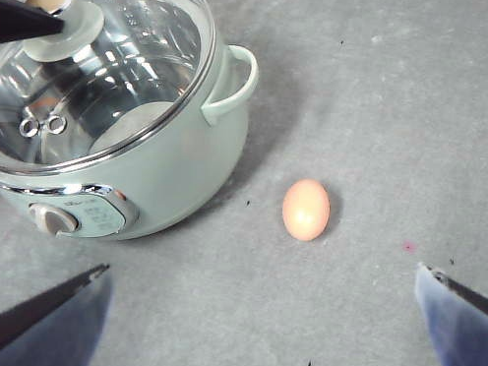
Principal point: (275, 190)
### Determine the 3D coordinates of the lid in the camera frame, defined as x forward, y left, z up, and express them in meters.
0.467, 0.220, 0.094

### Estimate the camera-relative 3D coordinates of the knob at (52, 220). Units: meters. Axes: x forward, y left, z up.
0.365, 0.182, -0.025

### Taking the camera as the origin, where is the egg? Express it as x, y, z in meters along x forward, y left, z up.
0.389, -0.026, -0.010

